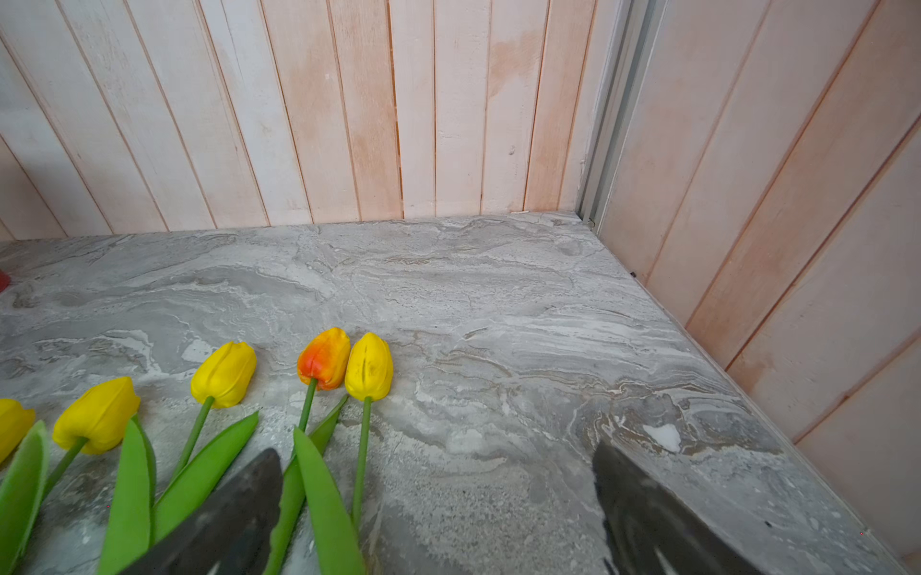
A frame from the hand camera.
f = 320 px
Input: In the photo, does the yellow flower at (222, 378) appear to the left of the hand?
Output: Yep.
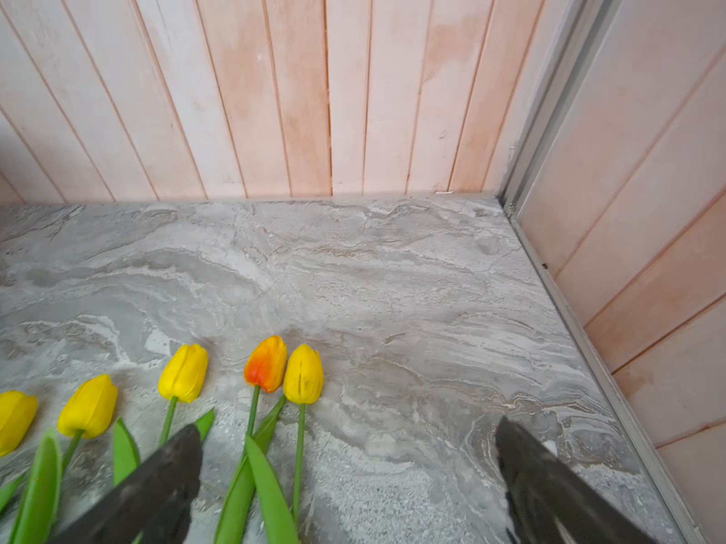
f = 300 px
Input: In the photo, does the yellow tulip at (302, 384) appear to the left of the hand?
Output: Yep.
